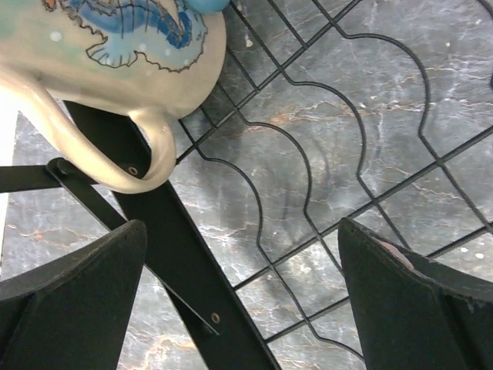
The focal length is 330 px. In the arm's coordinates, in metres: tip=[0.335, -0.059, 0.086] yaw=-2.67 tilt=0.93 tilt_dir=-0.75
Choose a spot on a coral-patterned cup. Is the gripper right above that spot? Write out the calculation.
Coral-patterned cup: at (122, 57)
Where the gripper would land: (288, 210)
Offset right in the picture ≈ -0.048 m
Offset up in the picture ≈ 0.076 m
Picture right, in the arm's axes = (cos(yaw), sin(yaw)) = (cos(-2.67), sin(-2.67)) = (-0.891, -0.454)
Picture up, in the arm's axes = (-sin(yaw), cos(yaw)) = (0.454, -0.891)
Move = offset right × picture right + offset up × picture up = -0.048 × (-0.891, -0.454) + 0.076 × (0.454, -0.891) = (0.077, -0.046) m
New position = tip + move = (0.335, -0.059) + (0.077, -0.046) = (0.412, -0.105) m
Distance to move = √(0.077² + (-0.046)²) = 0.090 m
Lined up (within 0.02 m)? 0.090 ≥ 0.02, so no
